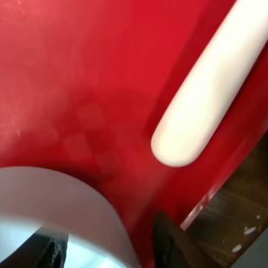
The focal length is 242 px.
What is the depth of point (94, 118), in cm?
11.1
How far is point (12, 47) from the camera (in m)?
0.104
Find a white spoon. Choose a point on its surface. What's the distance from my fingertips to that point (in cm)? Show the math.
Where the fingertips would meet: pixel (109, 222), depth ≈ 9.5 cm
White spoon: pixel (220, 82), depth ≈ 9.0 cm
Forward = object depth − fingertip depth = 9.0 − 9.5 = -0.5 cm
Right of the fingertips ≈ 4.2 cm
Down from the fingertips ≈ -5.4 cm
Distance = √(forward² + right² + down²) = √((-0.5)² + 4.2² + (-5.4)²) = 6.9 cm
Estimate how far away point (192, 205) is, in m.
0.109
